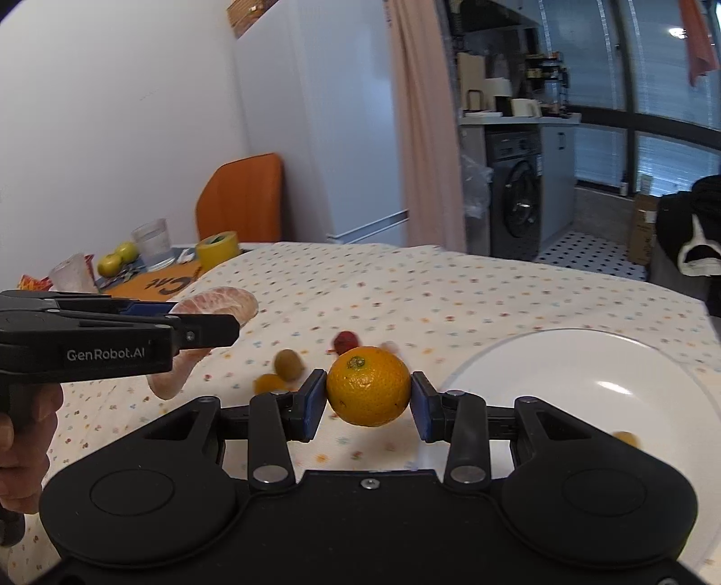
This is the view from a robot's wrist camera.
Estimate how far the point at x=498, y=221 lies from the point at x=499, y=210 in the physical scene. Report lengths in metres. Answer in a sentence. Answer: Taking depth into account, the point at x=499, y=210 and the point at x=498, y=221 are 0.057 metres apart.
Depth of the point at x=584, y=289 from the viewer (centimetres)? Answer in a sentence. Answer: Along the camera's viewing axis, the point at x=584, y=289 is 33.3 centimetres out.
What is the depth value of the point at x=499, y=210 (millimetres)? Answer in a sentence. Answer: The point at x=499, y=210 sits 1538 millimetres from the camera.
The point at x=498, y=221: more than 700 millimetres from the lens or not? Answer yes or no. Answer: Yes.
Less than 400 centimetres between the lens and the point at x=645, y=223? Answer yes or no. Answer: Yes.
